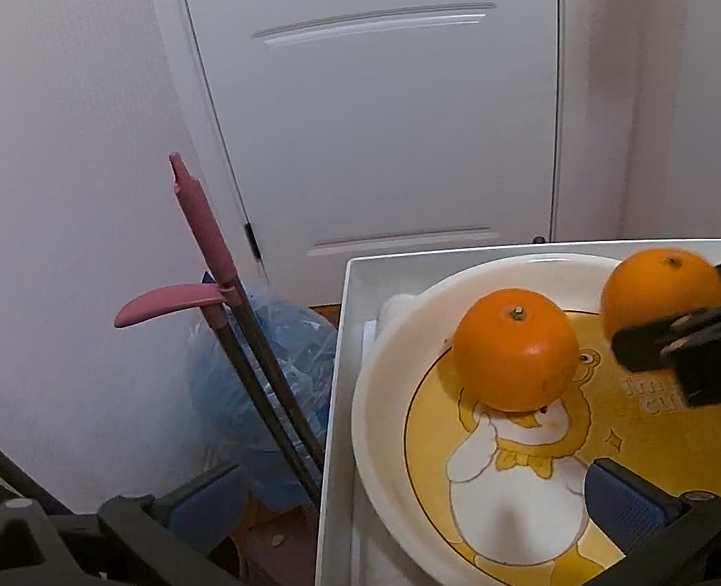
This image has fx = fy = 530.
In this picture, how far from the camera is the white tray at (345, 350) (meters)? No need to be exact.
approx. 0.24 meters
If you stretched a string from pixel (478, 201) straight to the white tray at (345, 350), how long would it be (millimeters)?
approx. 1074 millimeters
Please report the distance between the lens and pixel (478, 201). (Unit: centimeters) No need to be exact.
approx. 125 centimeters
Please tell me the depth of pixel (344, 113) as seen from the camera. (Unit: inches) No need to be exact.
approx. 44 inches
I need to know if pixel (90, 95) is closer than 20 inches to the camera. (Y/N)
N
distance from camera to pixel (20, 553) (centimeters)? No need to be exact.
approx. 8 centimeters
